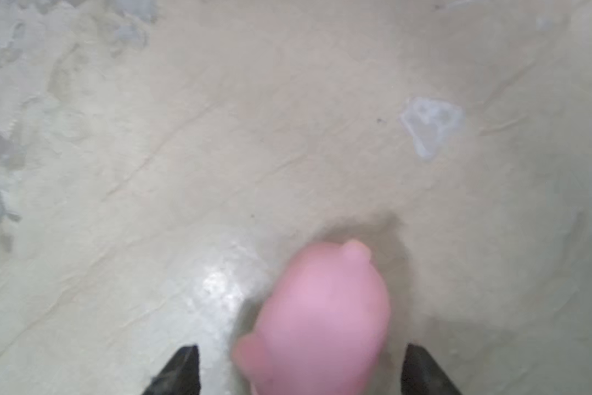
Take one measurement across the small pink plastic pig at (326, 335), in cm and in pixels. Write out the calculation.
Real size ≈ 3.0 cm
Edge pixels: (258, 317), (379, 350)
Size in the image = √((379 − 258)² + (350 − 317)²) = 125 px
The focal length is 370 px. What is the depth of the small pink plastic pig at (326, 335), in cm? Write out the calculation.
Depth = focal length × real size / size in the image = 370 × 3.0 / 125 = 8.9 cm
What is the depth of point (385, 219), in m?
0.110
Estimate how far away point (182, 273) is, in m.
0.118
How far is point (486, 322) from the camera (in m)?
0.102
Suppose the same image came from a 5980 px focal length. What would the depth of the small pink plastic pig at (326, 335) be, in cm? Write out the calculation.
Depth = focal length × real size / size in the image = 5980 × 3.0 / 125 = 143.5 cm
